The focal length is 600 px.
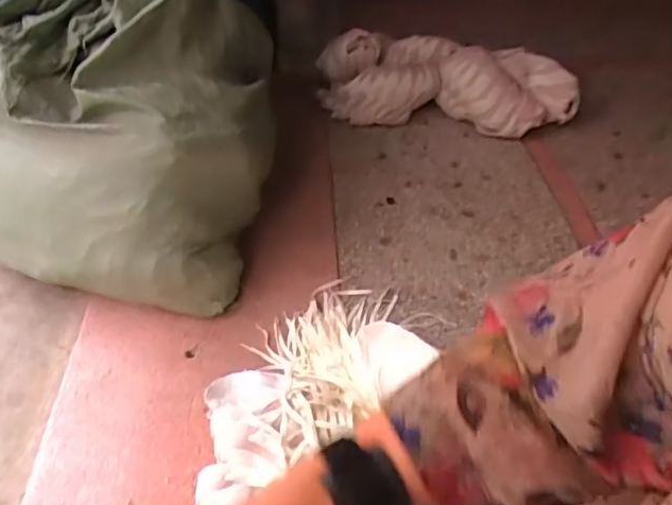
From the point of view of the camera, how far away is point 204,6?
105.9 cm

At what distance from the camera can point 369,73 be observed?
5.833 feet

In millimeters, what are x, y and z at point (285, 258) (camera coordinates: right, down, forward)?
(-112, 12, 1317)

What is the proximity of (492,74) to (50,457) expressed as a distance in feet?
4.493

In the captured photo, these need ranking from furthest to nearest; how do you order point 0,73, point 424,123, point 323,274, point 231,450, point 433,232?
point 424,123 → point 433,232 → point 323,274 → point 0,73 → point 231,450

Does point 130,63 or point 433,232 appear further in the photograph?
point 433,232

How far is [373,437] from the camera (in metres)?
0.310

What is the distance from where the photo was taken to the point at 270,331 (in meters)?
1.163

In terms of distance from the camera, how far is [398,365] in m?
1.032

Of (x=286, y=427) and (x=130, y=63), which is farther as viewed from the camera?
(x=130, y=63)

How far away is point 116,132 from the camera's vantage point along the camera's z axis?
102.8 cm

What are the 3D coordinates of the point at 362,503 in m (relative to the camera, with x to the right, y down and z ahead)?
(0.013, 0.121, 0.298)

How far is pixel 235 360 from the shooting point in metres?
1.114

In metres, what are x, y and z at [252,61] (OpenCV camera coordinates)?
(-0.174, -0.397, 1.213)

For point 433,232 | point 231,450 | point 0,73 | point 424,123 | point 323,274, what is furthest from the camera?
point 424,123

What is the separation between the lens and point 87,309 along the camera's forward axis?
1218mm

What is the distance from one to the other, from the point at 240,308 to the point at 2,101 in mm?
570

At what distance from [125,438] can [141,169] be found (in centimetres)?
45.7

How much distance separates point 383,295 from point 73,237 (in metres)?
0.601

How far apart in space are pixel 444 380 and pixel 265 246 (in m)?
1.040

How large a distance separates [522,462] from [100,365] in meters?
0.938

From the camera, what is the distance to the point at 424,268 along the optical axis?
1.299 meters
